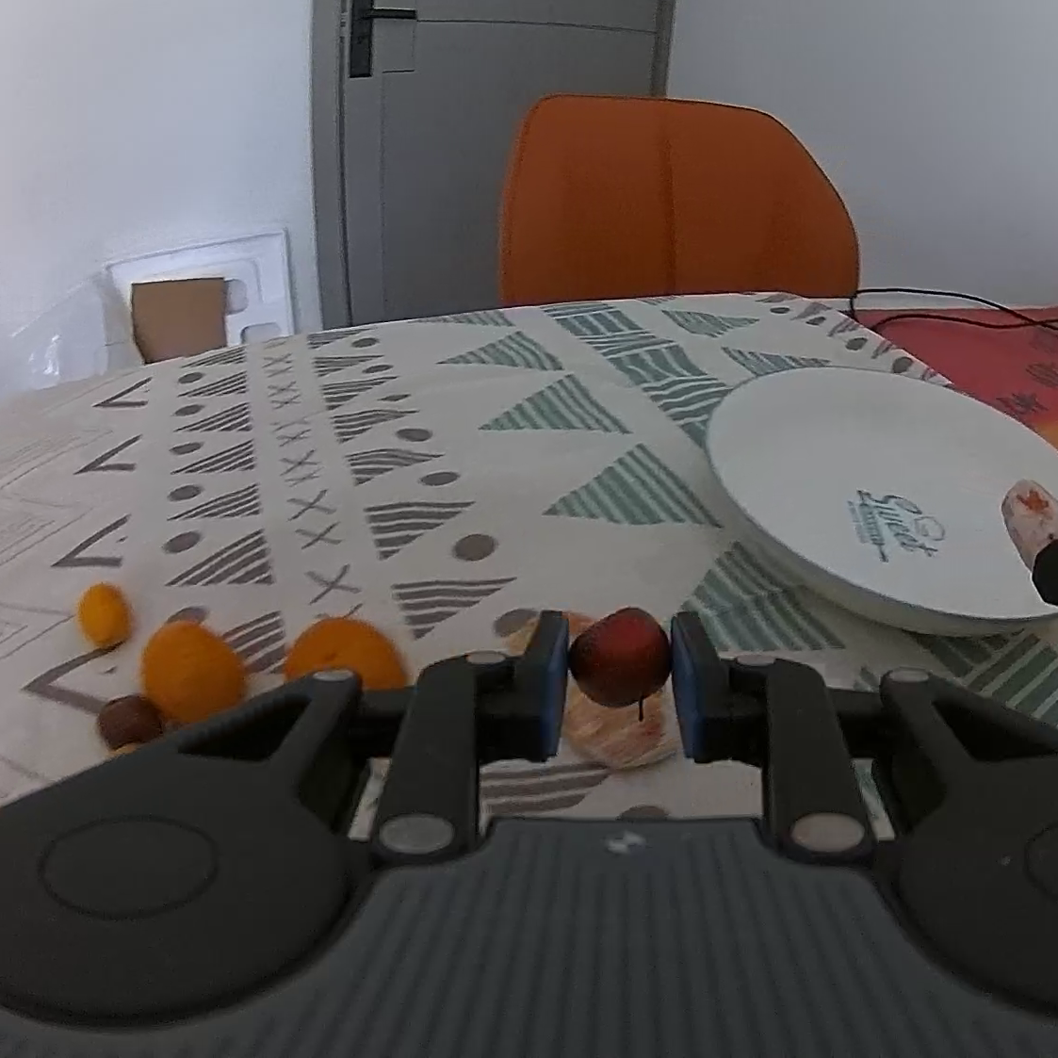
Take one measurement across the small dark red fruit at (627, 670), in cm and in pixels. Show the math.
True span: about 1.8 cm
Edge pixels: (602, 619), (642, 700)
Span in pixels = sqrt((642 - 602)^2 + (700 - 619)^2) = 90 px
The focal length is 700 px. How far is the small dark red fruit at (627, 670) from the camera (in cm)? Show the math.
Distance from the camera = focal length * true span / span in pixels = 700 * 1.8 / 90 = 14.0 cm
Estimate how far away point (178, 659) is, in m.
0.18
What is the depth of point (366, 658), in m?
0.20
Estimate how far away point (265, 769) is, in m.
0.07
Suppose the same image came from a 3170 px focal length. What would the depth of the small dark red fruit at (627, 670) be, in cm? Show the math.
Distance from the camera = focal length * true span / span in pixels = 3170 * 1.8 / 90 = 63.4 cm
